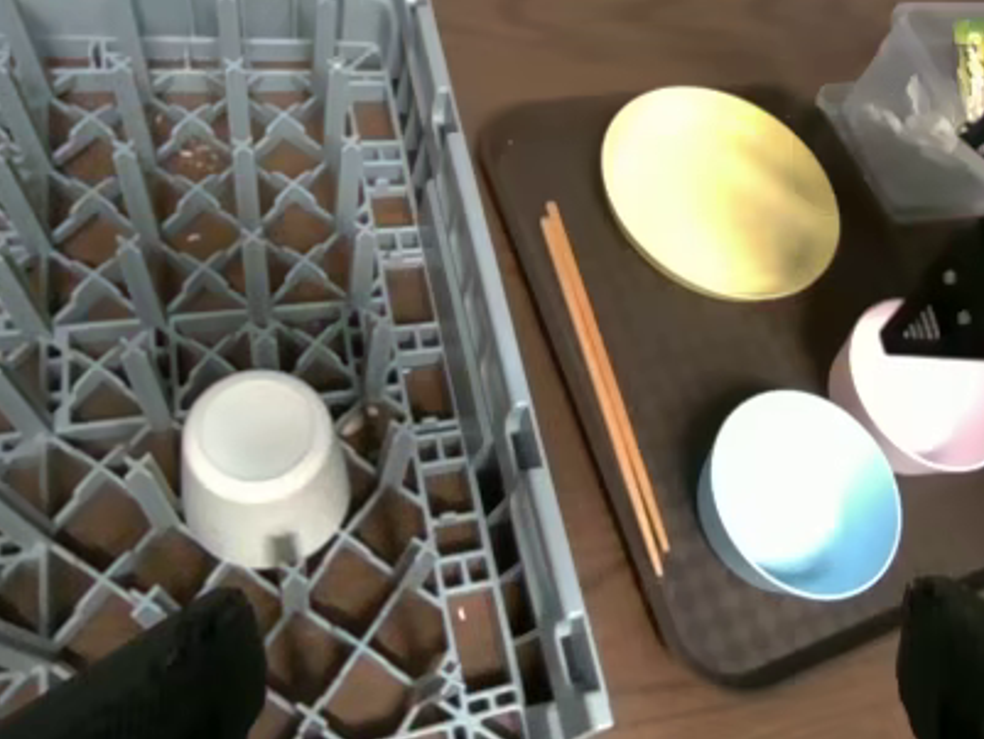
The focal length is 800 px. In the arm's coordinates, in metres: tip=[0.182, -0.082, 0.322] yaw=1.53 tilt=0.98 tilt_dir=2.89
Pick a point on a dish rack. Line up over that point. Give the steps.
Dish rack: at (126, 185)
Spot straight below the gripper: (355, 730)
Error right in the image ≈ -0.150 m
Error up in the image ≈ 0.248 m
Image right, in the arm's axes = (cos(yaw), sin(yaw)) = (cos(1.53), sin(1.53)) = (0.041, 0.999)
Image up, in the arm's axes = (-sin(yaw), cos(yaw)) = (-0.999, 0.041)
Move = error right × image right + error up × image up = -0.150 × (0.041, 0.999) + 0.248 × (-0.999, 0.041) = (-0.254, -0.140) m
Target = tip + move = (0.182, -0.082) + (-0.254, -0.140) = (-0.072, -0.222) m
Distance to move = √((-0.254)² + (-0.140)²) = 0.290 m
Lined up before moving (within 0.02 m)? 0.290 ≥ 0.02, so no
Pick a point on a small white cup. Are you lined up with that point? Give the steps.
Small white cup: at (268, 497)
Spot straight below the gripper: (355, 730)
Error right in the image ≈ -0.050 m
Error up in the image ≈ 0.079 m
Image right, in the arm's axes = (cos(yaw), sin(yaw)) = (cos(1.53), sin(1.53)) = (0.041, 0.999)
Image up, in the arm's axes = (-sin(yaw), cos(yaw)) = (-0.999, 0.041)
Move = error right × image right + error up × image up = -0.050 × (0.041, 0.999) + 0.079 × (-0.999, 0.041) = (-0.081, -0.047) m
Target = tip + move = (0.182, -0.082) + (-0.081, -0.047) = (0.101, -0.129) m
Distance to move = √((-0.081)² + (-0.047)²) = 0.094 m
Lined up (within 0.02 m)? 0.094 ≥ 0.02, so no
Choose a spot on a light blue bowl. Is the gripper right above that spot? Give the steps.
Light blue bowl: at (796, 492)
Spot straight below the gripper: (355, 730)
Error right in the image ≈ 0.252 m
Error up in the image ≈ 0.138 m
Image right, in the arm's axes = (cos(yaw), sin(yaw)) = (cos(1.53), sin(1.53)) = (0.041, 0.999)
Image up, in the arm's axes = (-sin(yaw), cos(yaw)) = (-0.999, 0.041)
Move = error right × image right + error up × image up = 0.252 × (0.041, 0.999) + 0.138 × (-0.999, 0.041) = (-0.128, 0.257) m
Target = tip + move = (0.182, -0.082) + (-0.128, 0.257) = (0.054, 0.175) m
Distance to move = √((-0.128)² + 0.257²) = 0.287 m
Lined up (within 0.02 m)? 0.287 ≥ 0.02, so no
